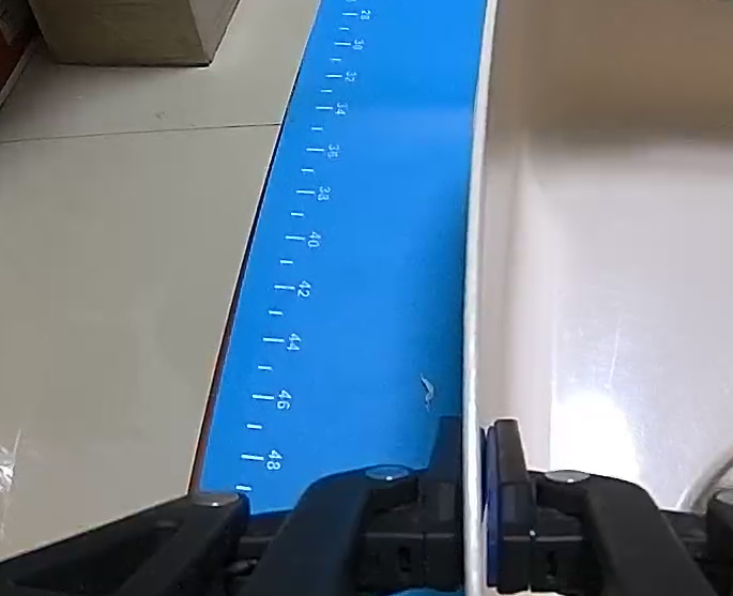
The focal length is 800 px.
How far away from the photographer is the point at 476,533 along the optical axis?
99mm

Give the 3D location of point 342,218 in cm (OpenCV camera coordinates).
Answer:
(-0.8, -2.8, 27.9)

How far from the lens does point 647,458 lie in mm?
218

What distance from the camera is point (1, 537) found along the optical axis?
2.324 ft

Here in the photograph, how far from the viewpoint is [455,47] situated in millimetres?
319

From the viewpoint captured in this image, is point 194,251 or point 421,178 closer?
point 421,178

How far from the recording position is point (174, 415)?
2.500ft

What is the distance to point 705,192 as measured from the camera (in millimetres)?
266

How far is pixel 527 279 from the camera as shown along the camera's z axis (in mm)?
249

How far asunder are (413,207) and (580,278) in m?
0.06

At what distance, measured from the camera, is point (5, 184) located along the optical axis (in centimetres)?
92.8

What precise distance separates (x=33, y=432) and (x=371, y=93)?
1.995 ft

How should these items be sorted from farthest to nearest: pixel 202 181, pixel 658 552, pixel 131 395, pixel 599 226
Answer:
pixel 202 181
pixel 131 395
pixel 599 226
pixel 658 552

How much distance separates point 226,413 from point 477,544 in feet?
0.52

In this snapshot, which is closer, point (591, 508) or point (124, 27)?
point (591, 508)

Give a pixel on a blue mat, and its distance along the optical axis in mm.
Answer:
(371,146), 295 mm

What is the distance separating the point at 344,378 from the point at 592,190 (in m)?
0.11

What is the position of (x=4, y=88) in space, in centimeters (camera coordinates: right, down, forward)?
(-50.6, -27.6, 99.5)
